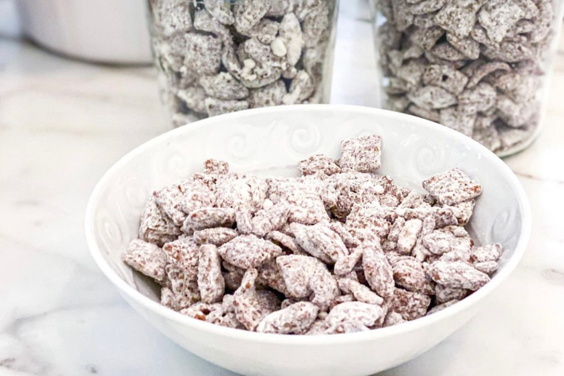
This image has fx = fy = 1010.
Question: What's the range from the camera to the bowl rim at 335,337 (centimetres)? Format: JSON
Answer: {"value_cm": 38.4}

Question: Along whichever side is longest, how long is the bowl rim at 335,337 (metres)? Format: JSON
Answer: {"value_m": 0.180}

